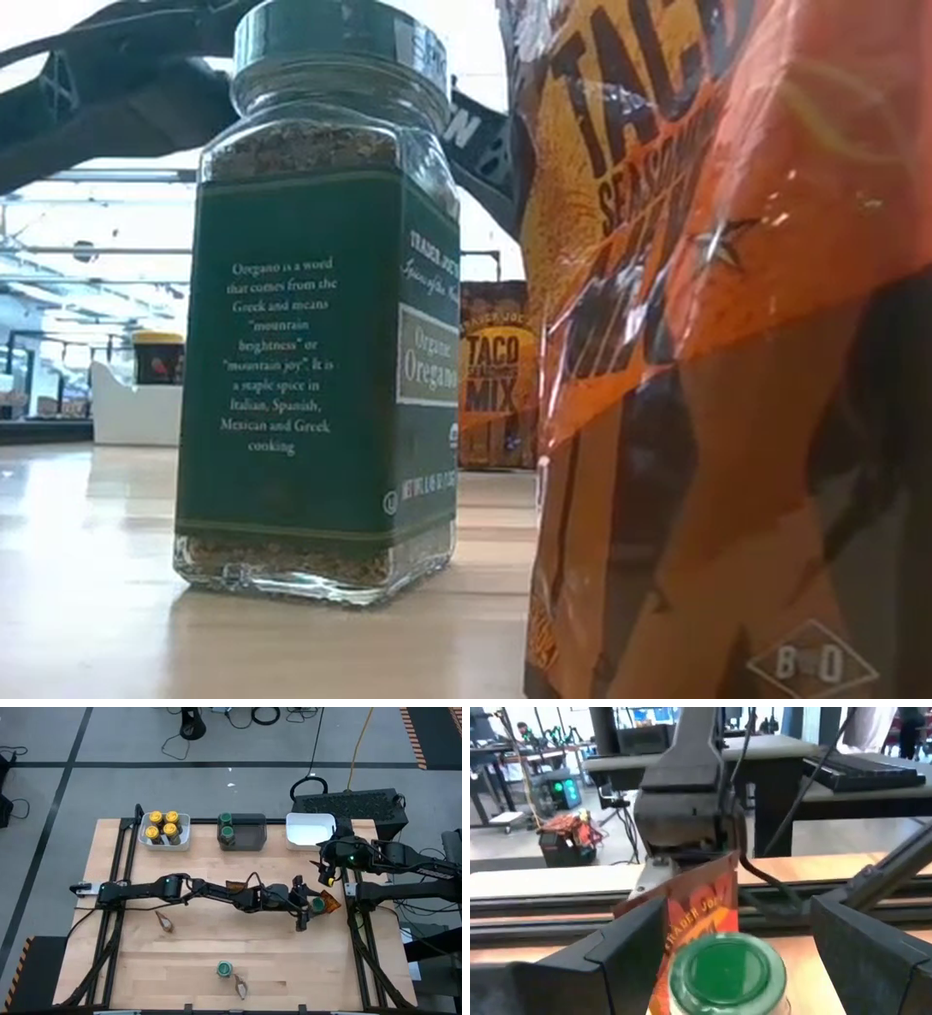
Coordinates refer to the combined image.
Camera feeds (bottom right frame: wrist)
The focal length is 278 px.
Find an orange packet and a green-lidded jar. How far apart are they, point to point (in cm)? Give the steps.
Orange packet: pixel (692, 913), depth ~ 14.9 cm
Green-lidded jar: pixel (726, 970), depth ~ 10.1 cm
Difference in the image plane ~ 2.0 cm
Depth difference = 14.9 - 10.1 = 4.8 cm
Straight-line distance = sqrt(difference in the image plane**2 + depth difference**2) = sqrt(2.0**2 + 4.8**2) = 5.2 cm
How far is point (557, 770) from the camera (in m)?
4.35
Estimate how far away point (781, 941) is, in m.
0.26
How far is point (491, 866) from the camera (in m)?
2.47
